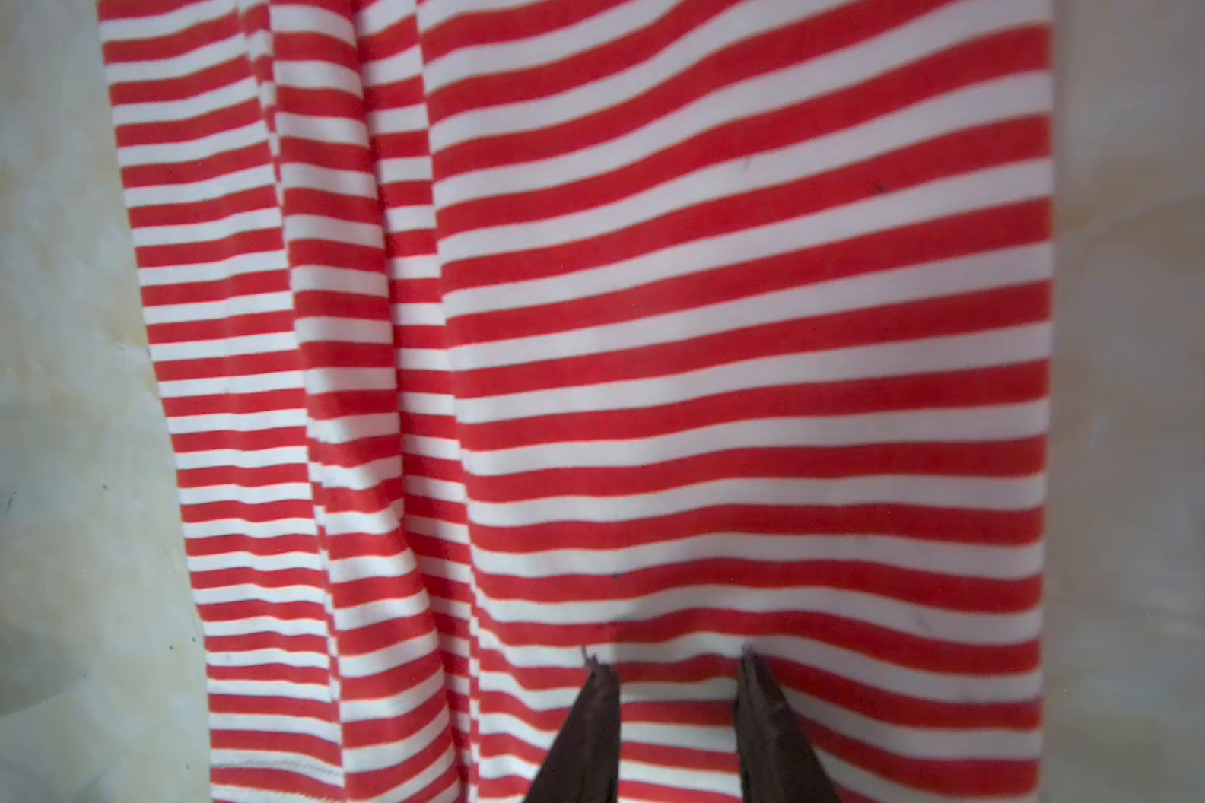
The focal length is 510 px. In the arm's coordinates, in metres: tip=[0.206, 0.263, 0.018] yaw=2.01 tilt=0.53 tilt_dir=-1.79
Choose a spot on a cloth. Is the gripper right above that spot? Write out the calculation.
Cloth: at (592, 245)
Going straight down, the gripper lands at: (683, 672)
Gap right in the image ≈ -0.017 m
Gap up in the image ≈ 0.075 m
Image right, in the arm's axes = (cos(yaw), sin(yaw)) = (cos(2.01), sin(2.01)) = (-0.425, 0.905)
Image up, in the arm's axes = (-sin(yaw), cos(yaw)) = (-0.905, -0.425)
Move = gap right · image right + gap up · image up = -0.017 · (-0.425, 0.905) + 0.075 · (-0.905, -0.425) = (-0.061, -0.047) m
New position = tip + move = (0.206, 0.263) + (-0.061, -0.047) = (0.145, 0.216) m
Length of the move = √((-0.061)² + (-0.047)²) = 0.077 m
Lined up (within 0.02 m)? 0.077 ≥ 0.02, so no
